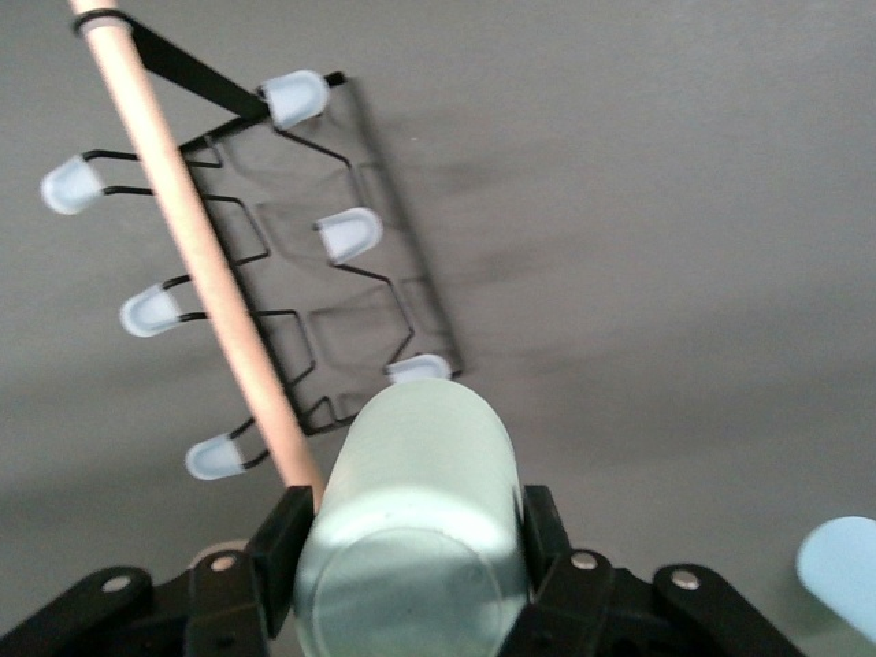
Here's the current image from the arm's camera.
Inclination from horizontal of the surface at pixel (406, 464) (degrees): 87
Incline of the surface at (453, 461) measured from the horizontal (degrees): 87
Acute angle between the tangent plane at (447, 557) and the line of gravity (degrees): 87
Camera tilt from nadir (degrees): 10
